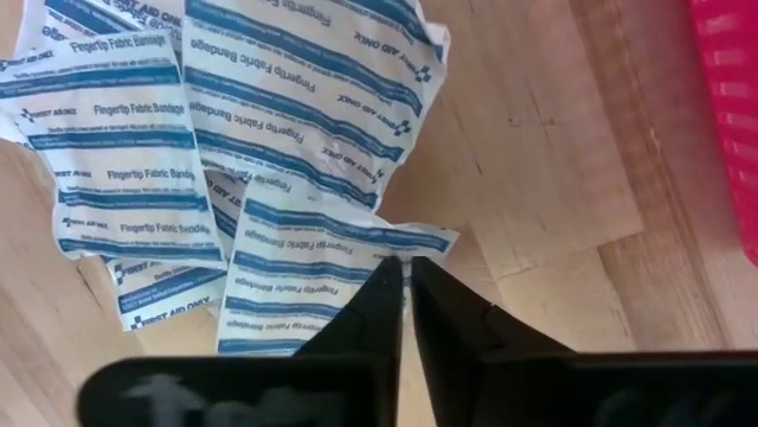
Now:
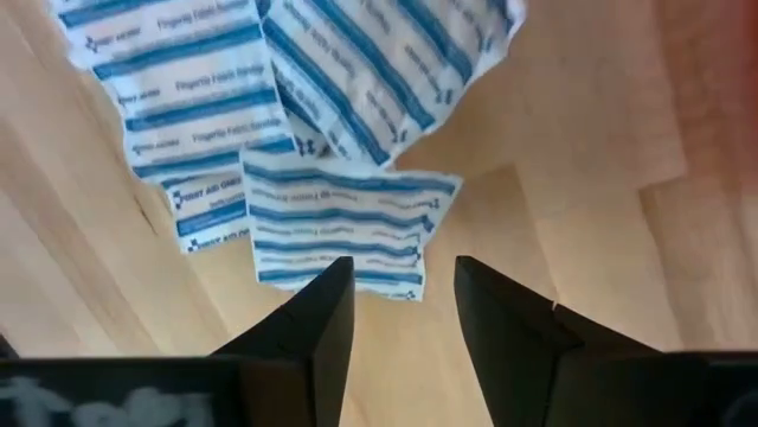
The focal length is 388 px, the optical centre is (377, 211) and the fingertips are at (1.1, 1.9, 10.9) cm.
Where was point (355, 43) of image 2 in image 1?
[285, 111]
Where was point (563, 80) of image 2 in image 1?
[511, 138]
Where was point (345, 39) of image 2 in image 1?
[272, 111]
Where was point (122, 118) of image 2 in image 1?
[55, 187]
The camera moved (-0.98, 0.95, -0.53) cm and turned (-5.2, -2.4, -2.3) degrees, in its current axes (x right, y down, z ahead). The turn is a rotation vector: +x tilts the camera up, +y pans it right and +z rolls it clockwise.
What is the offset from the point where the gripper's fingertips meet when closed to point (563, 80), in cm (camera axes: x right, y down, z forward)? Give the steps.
Same point in image 1: (511, 138)
Lens distortion: small
With the camera's turn undone = (511, 138) rotated by (5.2, 2.4, 2.3) degrees = (536, 105)
Disparity in x = 536 - 563 = -27 px
Pixels from centre = 536 - 377 = 159 px
Depth = (focal length * move right - pixels from centre * move ahead) / disparity = (388 * (-0.98) - 159 * (-0.53)) / (-27) = (-380.24 - (-84.27)) / (-27) = -295.97 / (-27) = 11.0 cm
Right of the camera = (x - centre x) * depth / focal length = (563 - 377) * 11.0 / 388 = 5.3 cm
Down from the camera = (y - centre y) * depth / focal length = (80 - 211) * 11.0 / 388 = -3.7 cm
Offset = (right, down, depth) - fingertips = (5.3, -3.7, 11.0) - (1.1, 1.9, 10.9) = (4.2, -5.6, 0.1) cm
Would the fingertips close on that exact spot? no
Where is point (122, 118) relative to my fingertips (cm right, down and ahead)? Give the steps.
Same point in image 1: (55, 187)
Lens distortion: small
With the camera's turn undone = (55, 187) rotated by (5.2, 2.4, 2.3) degrees = (80, 140)
Disparity in x = 80 - 122 = -42 px
Pixels from centre = 80 - 377 = -297 px
Depth = (focal length * move right - pixels from centre * move ahead) / disparity = (388 * (-0.98) - (-297) * (-0.53)) / (-42) = (-380.24 - 157.41) / (-42) = -537.65 / (-42) = 12.8 cm
Right of the camera = (x - centre x) * depth / focal length = (122 - 377) * 12.8 / 388 = -8.4 cm
Down from the camera = (y - centre y) * depth / focal length = (118 - 211) * 12.8 / 388 = -3.1 cm
Offset = (right, down, depth) - fingertips = (-8.4, -3.1, 12.8) - (1.1, 1.9, 10.9) = (-9.5, -5.0, 1.9) cm
Would the fingertips close on that exact spot? no
